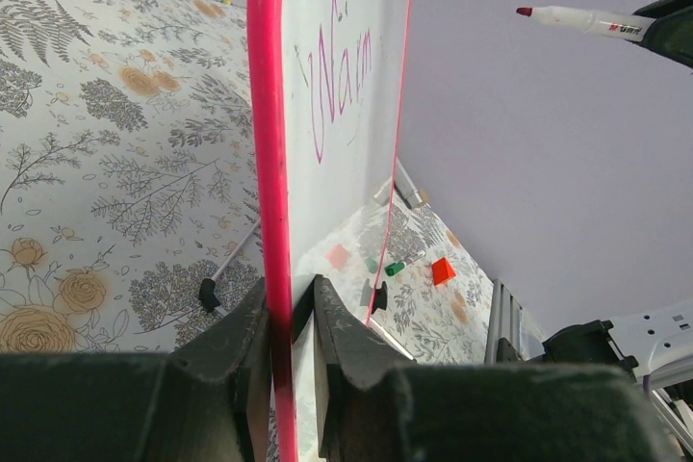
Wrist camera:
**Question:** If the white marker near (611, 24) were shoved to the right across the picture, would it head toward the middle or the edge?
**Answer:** the edge

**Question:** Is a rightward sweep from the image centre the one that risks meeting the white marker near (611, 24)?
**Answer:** yes

